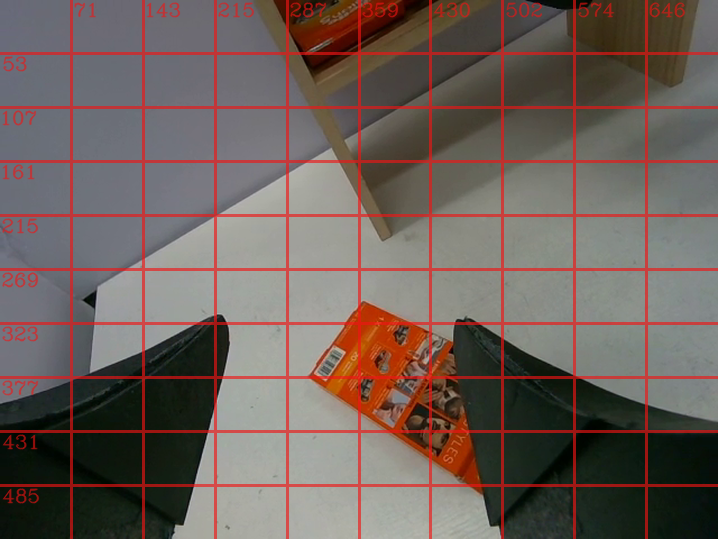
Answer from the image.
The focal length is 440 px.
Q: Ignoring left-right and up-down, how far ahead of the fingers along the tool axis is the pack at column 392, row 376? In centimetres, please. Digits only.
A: 10.4
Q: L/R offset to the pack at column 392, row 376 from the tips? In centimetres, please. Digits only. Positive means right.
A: 3.6
